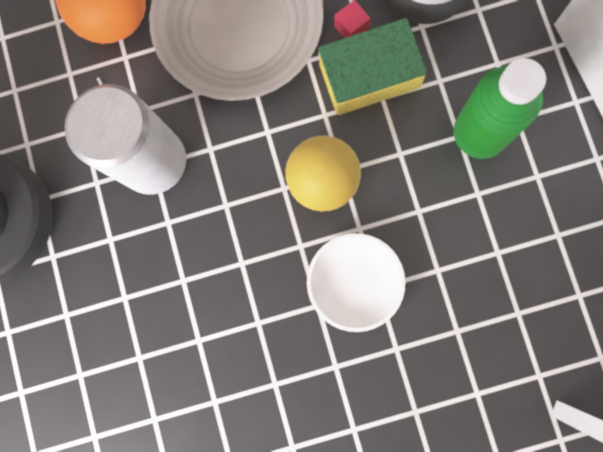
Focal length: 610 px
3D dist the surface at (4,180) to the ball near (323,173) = 0.29 meters
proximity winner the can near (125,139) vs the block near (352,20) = the can
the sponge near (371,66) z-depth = 0.54 meters
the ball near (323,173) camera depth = 0.51 meters
